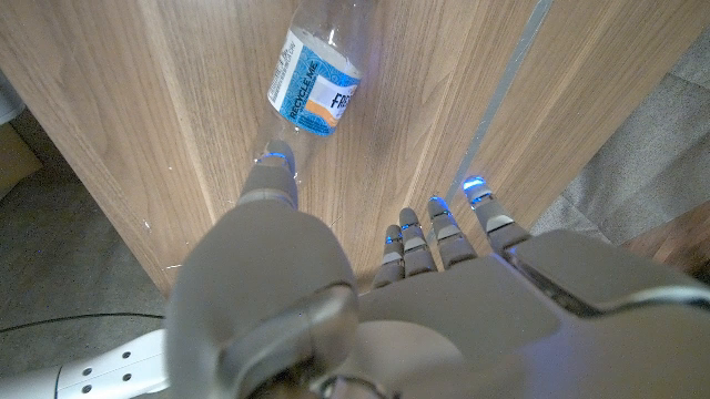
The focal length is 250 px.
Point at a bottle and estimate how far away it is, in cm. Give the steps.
Pixel: (324, 51)
Edge pixels: (275, 70), (352, 96)
Span in the image = sqrt((352 - 275)^2 + (96 - 70)^2) = 81 px
Physical span ≈ 6.3 cm
Depth = focal length * physical span / span in the image = 250 * 6.3 / 81 = 19.4 cm
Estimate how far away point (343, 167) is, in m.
0.324
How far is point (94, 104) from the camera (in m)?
0.216
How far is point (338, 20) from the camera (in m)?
0.182
